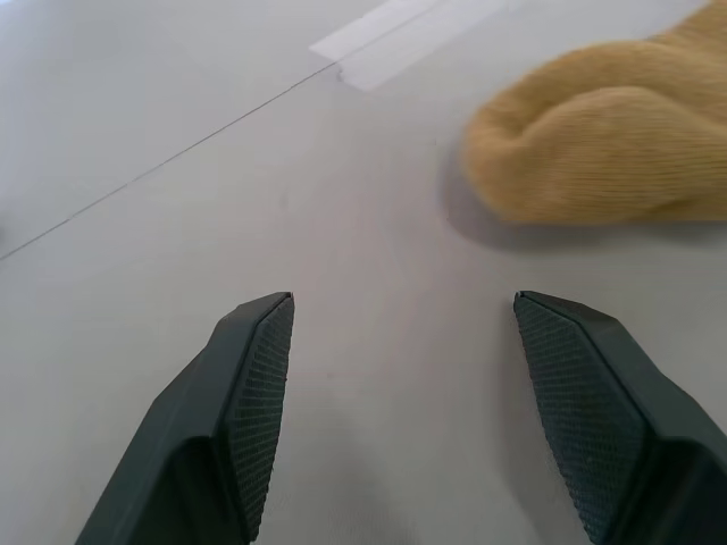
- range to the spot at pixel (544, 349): 9.2 cm
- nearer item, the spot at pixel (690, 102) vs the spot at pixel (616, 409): The spot at pixel (616, 409)
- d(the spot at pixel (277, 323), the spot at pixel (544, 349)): 5.5 cm
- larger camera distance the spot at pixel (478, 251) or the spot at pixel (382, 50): The spot at pixel (382, 50)
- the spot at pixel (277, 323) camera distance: 9.2 cm
